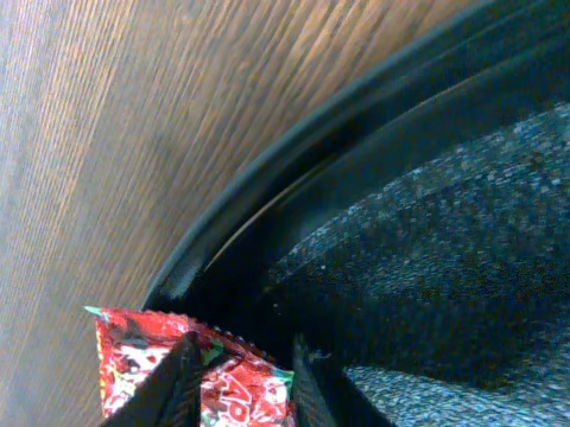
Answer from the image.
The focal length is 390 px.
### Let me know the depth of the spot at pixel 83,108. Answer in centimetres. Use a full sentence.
From the viewpoint of this photo, the spot at pixel 83,108 is 13.2 cm away.

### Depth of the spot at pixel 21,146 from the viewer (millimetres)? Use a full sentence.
The spot at pixel 21,146 has a depth from the camera of 160 mm.

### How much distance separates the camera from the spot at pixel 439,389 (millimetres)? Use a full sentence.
The spot at pixel 439,389 has a depth from the camera of 88 mm.

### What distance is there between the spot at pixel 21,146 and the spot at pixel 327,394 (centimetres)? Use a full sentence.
The direct distance between the spot at pixel 21,146 and the spot at pixel 327,394 works out to 16.7 cm.

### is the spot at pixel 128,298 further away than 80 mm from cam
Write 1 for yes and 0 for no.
1

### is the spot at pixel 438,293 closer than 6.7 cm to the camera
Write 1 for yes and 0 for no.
0

